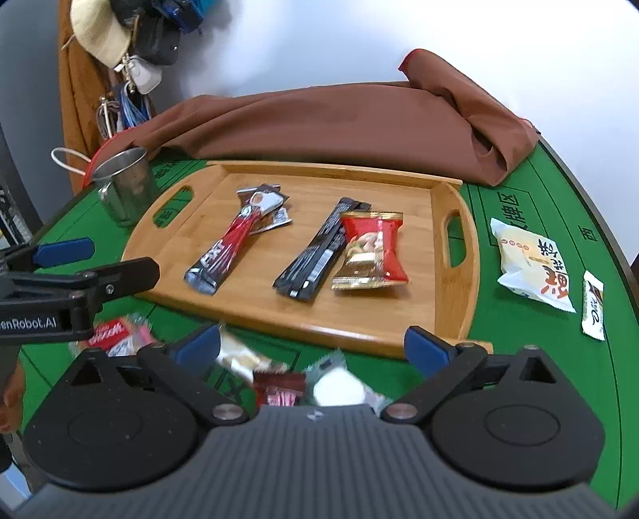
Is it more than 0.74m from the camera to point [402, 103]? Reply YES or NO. NO
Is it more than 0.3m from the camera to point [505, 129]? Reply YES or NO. YES
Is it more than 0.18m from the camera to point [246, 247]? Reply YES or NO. YES
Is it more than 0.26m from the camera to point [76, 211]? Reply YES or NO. YES
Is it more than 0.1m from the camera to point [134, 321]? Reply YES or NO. YES
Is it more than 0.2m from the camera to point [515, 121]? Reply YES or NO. YES
